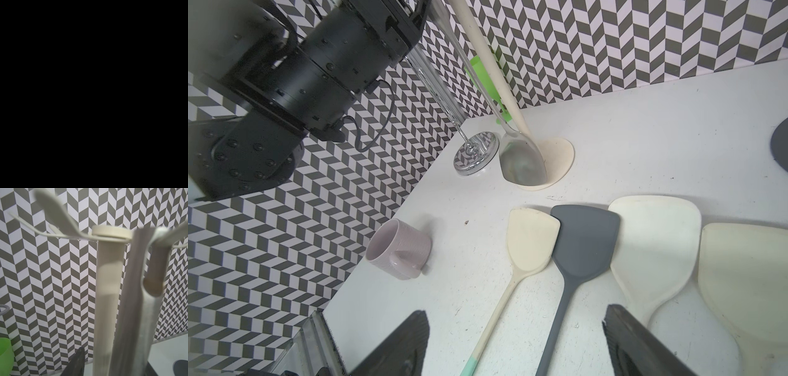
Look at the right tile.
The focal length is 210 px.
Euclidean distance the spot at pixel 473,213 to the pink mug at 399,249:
16.0 centimeters.
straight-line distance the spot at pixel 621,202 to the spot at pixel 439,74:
69.8 centimeters.
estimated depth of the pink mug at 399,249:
40.4 centimeters.
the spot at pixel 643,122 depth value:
38.6 centimeters.
